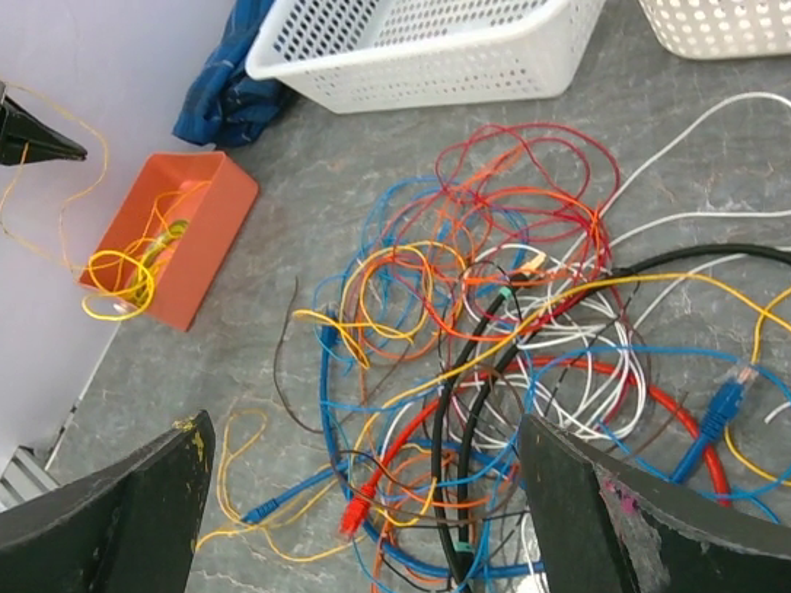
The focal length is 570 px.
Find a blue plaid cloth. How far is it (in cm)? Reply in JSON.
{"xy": [227, 108], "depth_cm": 68.1}
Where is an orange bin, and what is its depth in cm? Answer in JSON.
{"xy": [219, 190], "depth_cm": 62.0}
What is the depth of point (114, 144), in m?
0.752
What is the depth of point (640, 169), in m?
0.397
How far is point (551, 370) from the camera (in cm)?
37.6
